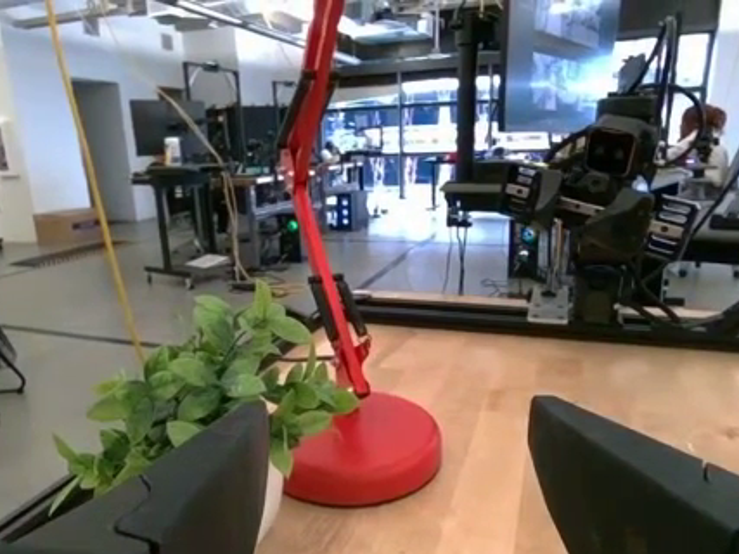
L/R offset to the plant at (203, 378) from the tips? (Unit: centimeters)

8.4 cm left.

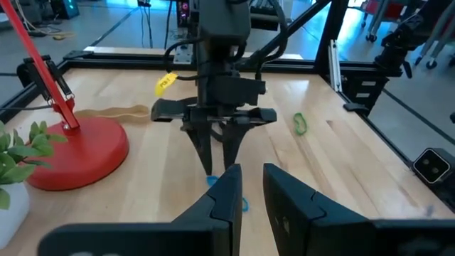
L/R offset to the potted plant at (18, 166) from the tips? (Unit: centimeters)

20.7 cm left.

